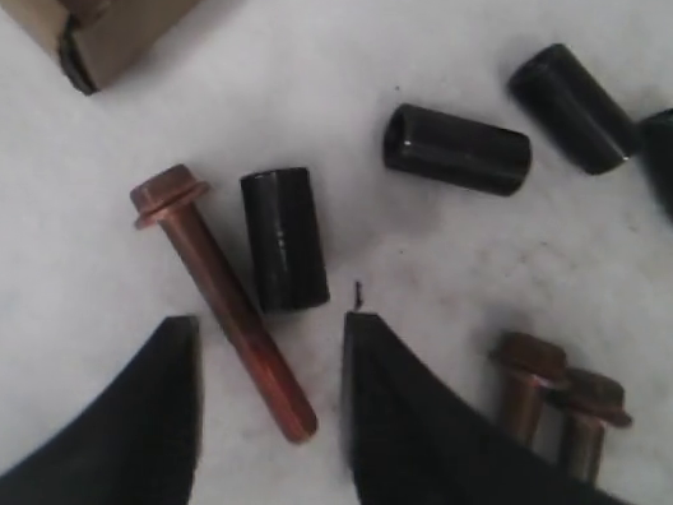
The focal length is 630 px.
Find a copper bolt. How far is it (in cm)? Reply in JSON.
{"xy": [165, 198], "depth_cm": 14.1}
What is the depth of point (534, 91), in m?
0.160
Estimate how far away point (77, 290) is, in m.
0.145
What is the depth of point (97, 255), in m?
0.146
